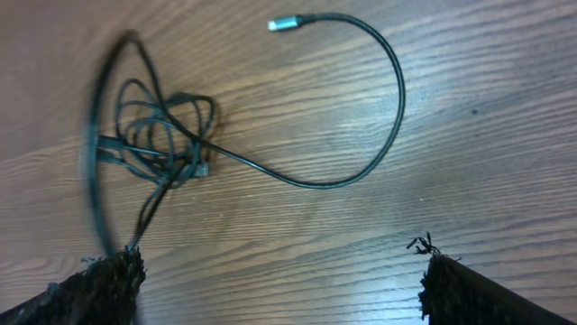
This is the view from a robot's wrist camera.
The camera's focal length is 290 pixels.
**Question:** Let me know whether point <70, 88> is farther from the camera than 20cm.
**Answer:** yes

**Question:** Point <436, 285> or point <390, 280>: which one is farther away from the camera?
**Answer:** point <390, 280>

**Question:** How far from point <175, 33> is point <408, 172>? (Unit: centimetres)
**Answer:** about 27.7cm

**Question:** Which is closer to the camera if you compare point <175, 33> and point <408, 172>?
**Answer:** point <408, 172>

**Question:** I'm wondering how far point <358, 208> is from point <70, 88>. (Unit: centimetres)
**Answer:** about 40.0cm

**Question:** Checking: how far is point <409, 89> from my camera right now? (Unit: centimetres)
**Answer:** about 23.3cm

